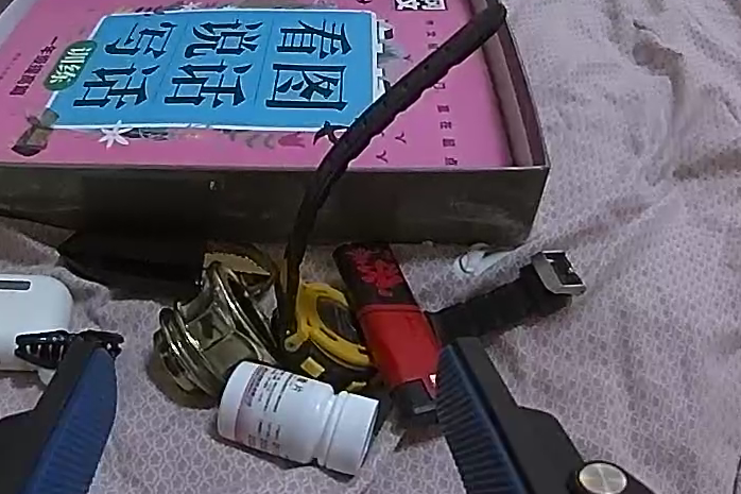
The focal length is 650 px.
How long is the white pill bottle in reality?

0.047 metres.

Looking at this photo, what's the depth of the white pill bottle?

0.188 metres.

